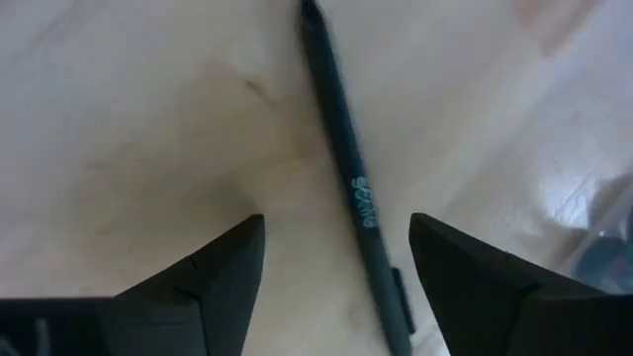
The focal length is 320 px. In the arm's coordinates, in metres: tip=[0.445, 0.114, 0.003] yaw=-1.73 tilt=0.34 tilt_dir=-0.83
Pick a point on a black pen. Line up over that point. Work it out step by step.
Black pen: pixel (352, 178)
Going straight down, the gripper lands at: (333, 223)
Error right in the image ~ 0.005 m
Error up in the image ~ 0.018 m
Image right, in the arm's axes = (cos(yaw), sin(yaw)) = (cos(-1.73), sin(-1.73)) = (-0.159, -0.987)
Image up, in the arm's axes = (-sin(yaw), cos(yaw)) = (0.987, -0.159)
Move = error right * image right + error up * image up = 0.005 * (-0.159, -0.987) + 0.018 * (0.987, -0.159) = (0.017, -0.008) m
Target = tip + move = (0.445, 0.114) + (0.017, -0.008) = (0.462, 0.106) m
Distance to move = sqrt(0.017**2 + (-0.008)**2) = 0.019 m
Lined up before the move (within 0.02 m)? 0.019 < 0.02, so yes
